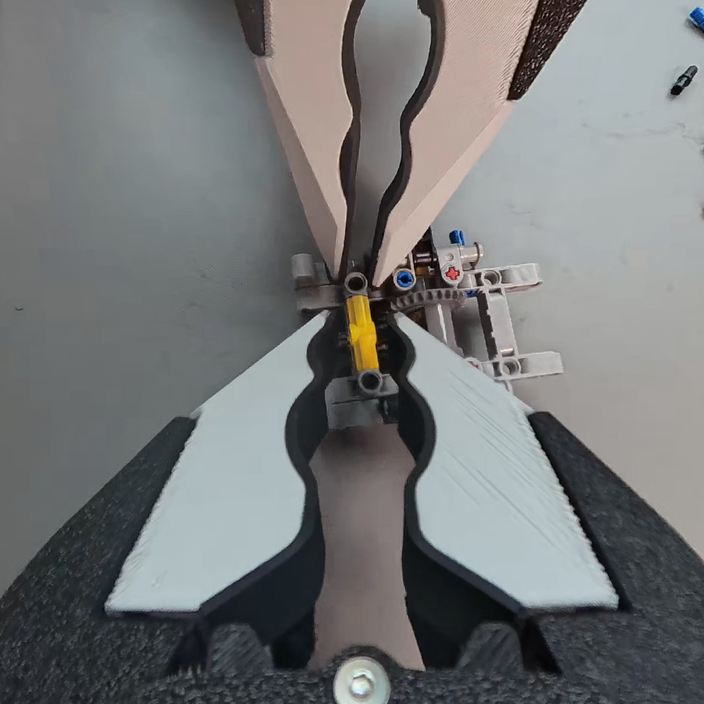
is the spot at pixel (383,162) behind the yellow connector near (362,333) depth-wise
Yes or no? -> yes
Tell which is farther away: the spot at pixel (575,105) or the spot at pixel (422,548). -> the spot at pixel (575,105)
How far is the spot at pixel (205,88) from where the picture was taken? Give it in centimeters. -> approx. 20.1 centimetres
